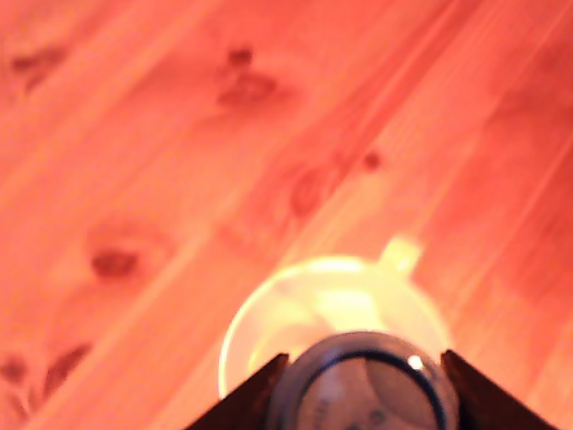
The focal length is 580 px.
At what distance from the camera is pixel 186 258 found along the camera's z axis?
0.977 feet

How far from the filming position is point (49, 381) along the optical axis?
274mm

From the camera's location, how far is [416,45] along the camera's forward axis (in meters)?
0.352

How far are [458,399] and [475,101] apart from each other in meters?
0.264

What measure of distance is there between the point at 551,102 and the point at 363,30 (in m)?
0.119

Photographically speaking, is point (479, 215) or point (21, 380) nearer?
point (21, 380)

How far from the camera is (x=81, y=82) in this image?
0.349 m

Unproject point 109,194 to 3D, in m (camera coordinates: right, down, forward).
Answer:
(-0.091, -0.010, 0.315)

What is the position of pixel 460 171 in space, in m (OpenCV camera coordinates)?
(0.095, -0.024, 0.313)

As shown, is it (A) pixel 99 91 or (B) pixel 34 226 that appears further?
(A) pixel 99 91

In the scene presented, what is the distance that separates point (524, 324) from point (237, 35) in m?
0.232

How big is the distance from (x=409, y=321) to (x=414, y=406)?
0.126 m

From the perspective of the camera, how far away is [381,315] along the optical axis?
23.3 cm

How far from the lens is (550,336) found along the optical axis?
0.889 feet

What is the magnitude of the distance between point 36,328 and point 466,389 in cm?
23.7

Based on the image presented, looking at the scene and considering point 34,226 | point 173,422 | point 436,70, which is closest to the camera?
point 173,422

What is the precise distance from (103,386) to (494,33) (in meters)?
0.294

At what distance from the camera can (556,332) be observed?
10.68 inches

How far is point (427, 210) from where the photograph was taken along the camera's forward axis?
0.995 feet

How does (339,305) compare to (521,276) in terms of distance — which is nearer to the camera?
(339,305)

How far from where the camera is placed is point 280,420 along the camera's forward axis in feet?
0.322

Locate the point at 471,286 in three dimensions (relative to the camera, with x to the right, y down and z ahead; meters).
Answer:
(0.092, 0.036, 0.284)

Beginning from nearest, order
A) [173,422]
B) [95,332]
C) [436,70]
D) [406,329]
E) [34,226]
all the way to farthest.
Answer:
[406,329] → [173,422] → [95,332] → [34,226] → [436,70]
